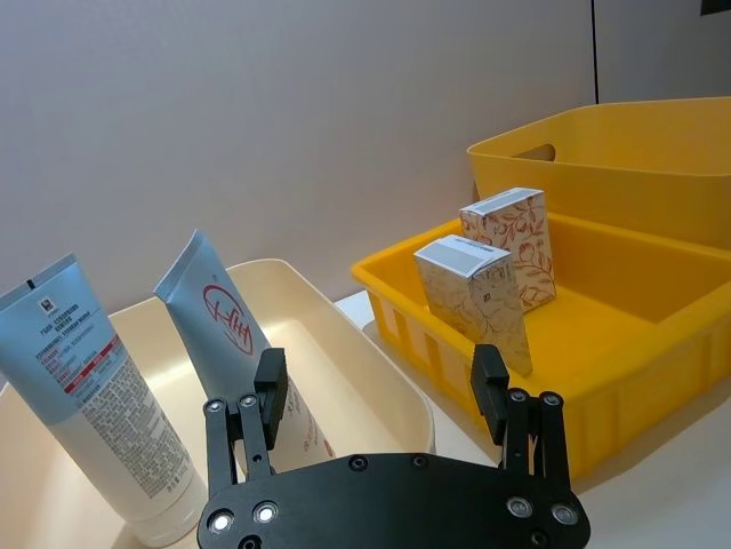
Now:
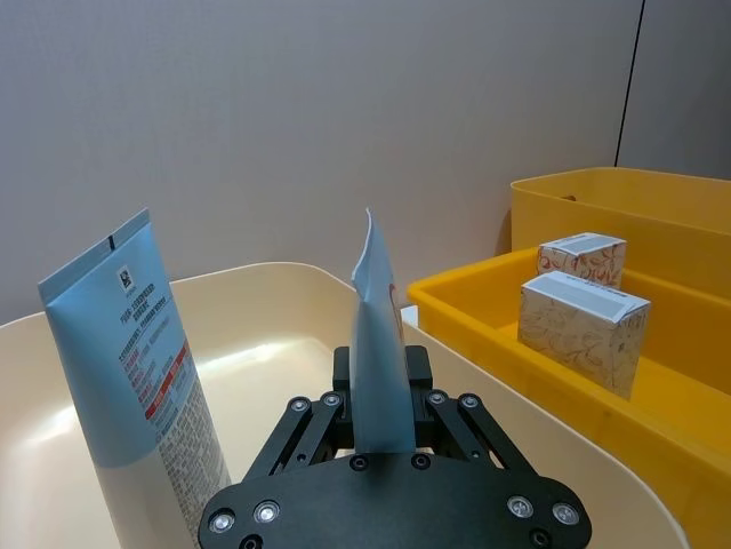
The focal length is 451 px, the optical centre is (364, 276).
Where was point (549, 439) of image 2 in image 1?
[396, 383]
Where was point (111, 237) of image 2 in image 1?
[30, 280]
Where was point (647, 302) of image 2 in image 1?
[507, 253]
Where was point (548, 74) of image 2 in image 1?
[489, 33]
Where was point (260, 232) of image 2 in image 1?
[234, 238]
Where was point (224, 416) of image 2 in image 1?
hidden
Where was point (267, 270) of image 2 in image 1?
[246, 269]
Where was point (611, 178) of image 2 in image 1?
[589, 119]
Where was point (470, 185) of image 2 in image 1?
[427, 158]
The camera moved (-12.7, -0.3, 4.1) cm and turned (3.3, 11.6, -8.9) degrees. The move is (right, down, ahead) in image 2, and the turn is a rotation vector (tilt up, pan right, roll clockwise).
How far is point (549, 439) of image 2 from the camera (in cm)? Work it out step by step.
Same point in image 1: (396, 383)
Lens distortion: small
Corrected for the turn = (396, 383) rotated by (-3.3, -11.6, 8.9) degrees = (285, 409)
Disparity in x = 285 - 549 = -264 px
Pixels from centre = 285 - 364 = -79 px
Depth = (focal length * move right - pixels from centre * move ahead) / disparity = (451 * (-12.7) - (-79) * 4.1) / (-264) = (-5727.7 - (-323.9)) / (-264) = -5403.8 / (-264) = 20.5 cm
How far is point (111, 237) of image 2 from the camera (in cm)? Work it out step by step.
Same point in image 1: (30, 280)
Lens distortion: small
Corrected for the turn = (30, 280) rotated by (-3.3, -11.6, 8.9) degrees = (-136, 239)
Disparity in x = -136 - 111 = -247 px
Pixels from centre = -136 - 364 = -500 px
Depth = (focal length * move right - pixels from centre * move ahead) / disparity = (451 * (-12.7) - (-500) * 4.1) / (-247) = (-5727.7 - (-2050)) / (-247) = -3677.7 / (-247) = 14.9 cm
